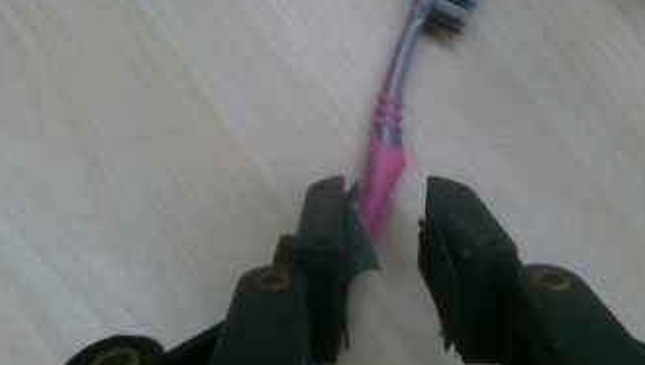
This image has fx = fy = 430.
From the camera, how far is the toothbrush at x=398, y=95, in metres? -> 0.129 metres from the camera.
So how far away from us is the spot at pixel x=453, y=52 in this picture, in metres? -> Close to 0.132 metres.
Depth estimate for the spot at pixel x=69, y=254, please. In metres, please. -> The spot at pixel x=69, y=254 sits about 0.129 metres away.
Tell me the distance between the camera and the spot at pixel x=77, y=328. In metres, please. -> About 0.127 metres.
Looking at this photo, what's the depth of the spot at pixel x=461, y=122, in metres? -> Estimated at 0.130 metres.
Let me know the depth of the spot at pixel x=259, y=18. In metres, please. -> The spot at pixel x=259, y=18 sits about 0.133 metres away.
